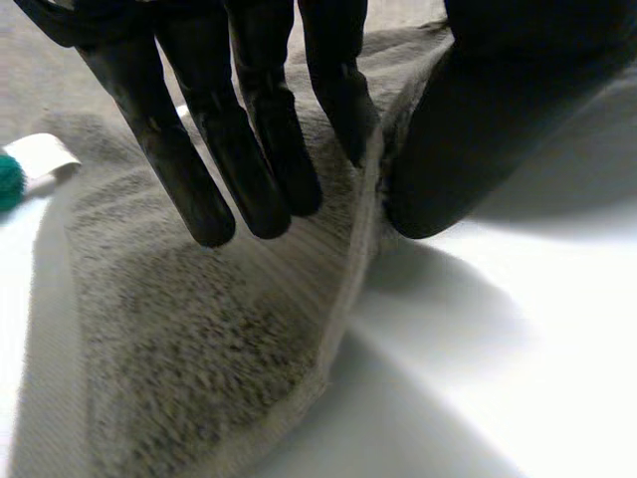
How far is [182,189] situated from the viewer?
11.8 cm

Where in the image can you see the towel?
(199,339)
